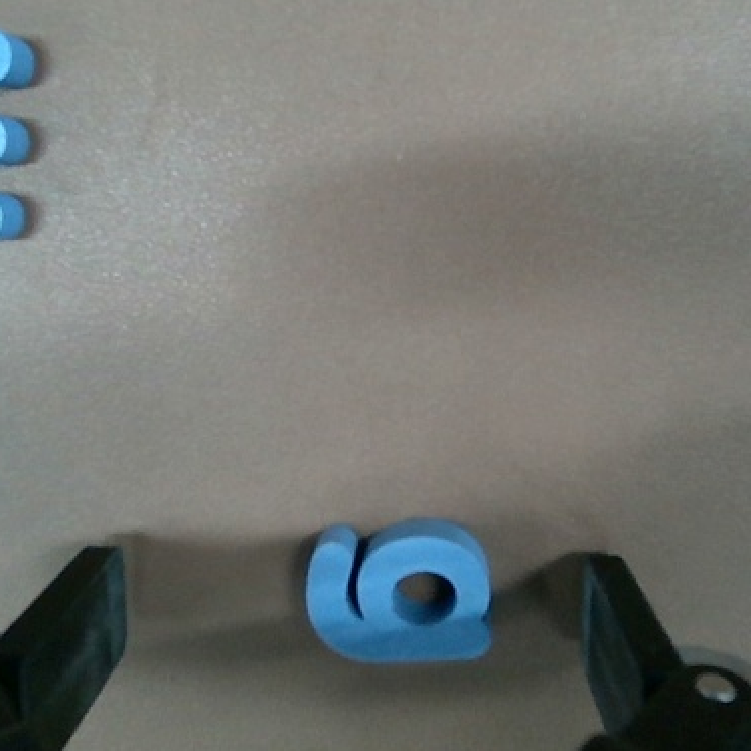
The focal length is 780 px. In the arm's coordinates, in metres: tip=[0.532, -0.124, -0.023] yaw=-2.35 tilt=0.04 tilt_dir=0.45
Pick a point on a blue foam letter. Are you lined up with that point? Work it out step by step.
Blue foam letter: pixel (363, 615)
Going straight down, the gripper lands at: (353, 591)
Error right in the image ≈ 0.004 m
Error up in the image ≈ 0.006 m (as if seen from straight overhead; perspective puts the point's pixel below the landing spot)
Image right, in the arm's axes = (cos(yaw), sin(yaw)) = (cos(-2.35), sin(-2.35)) = (-0.703, -0.711)
Image up, in the arm's axes = (-sin(yaw), cos(yaw)) = (0.711, -0.703)
Move = error right × image right + error up × image up = 0.004 × (-0.703, -0.711) + 0.006 × (0.711, -0.703) = (0.001, -0.007) m
Goal = tip + move = (0.532, -0.124) + (0.001, -0.007) = (0.533, -0.131) m
Distance to move = √(0.001² + (-0.007)²) = 0.007 m
Lined up (within 0.02 m)? 0.007 < 0.02, so yes
